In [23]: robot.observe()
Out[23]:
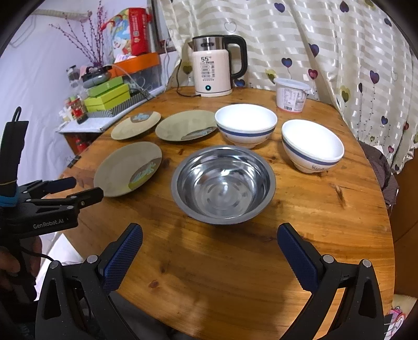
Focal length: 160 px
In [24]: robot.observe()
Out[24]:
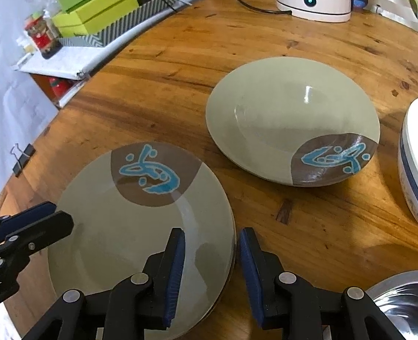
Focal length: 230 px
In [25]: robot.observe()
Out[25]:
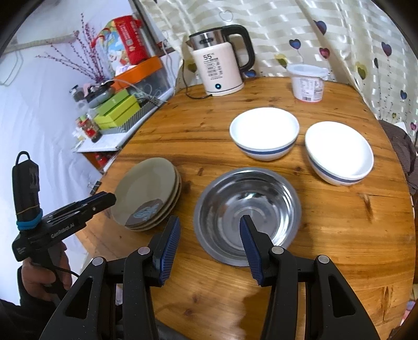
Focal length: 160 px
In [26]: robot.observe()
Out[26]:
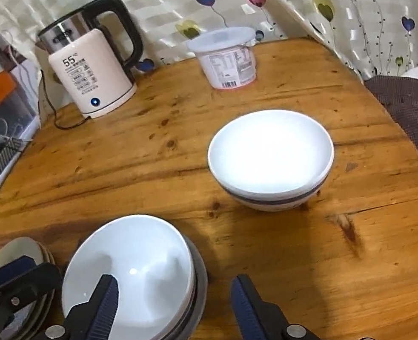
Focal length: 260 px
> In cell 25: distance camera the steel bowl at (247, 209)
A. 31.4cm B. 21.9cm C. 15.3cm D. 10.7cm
B. 21.9cm
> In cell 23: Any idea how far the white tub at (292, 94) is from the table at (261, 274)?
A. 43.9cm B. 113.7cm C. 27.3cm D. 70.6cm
A. 43.9cm
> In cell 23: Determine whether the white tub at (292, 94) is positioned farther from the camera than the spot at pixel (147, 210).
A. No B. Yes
B. Yes
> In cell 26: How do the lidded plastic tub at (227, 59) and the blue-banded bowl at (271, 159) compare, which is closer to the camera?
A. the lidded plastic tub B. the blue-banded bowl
B. the blue-banded bowl
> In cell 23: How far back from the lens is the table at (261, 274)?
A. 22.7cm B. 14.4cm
B. 14.4cm
